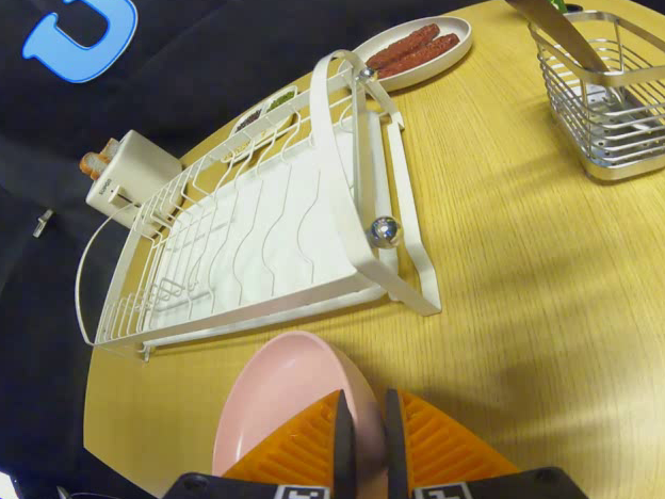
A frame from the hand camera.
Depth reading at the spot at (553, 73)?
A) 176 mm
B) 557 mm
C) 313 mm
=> A)
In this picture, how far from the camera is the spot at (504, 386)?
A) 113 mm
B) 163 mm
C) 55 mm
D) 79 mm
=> B)
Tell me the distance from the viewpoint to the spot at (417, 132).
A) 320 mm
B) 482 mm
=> A)
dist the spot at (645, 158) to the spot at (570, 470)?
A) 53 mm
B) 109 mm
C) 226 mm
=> C)
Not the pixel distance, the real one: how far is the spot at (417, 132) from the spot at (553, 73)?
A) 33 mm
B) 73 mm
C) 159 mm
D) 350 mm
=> C)
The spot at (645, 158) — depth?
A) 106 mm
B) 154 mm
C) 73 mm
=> B)
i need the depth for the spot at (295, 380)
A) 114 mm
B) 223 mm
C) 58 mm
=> B)
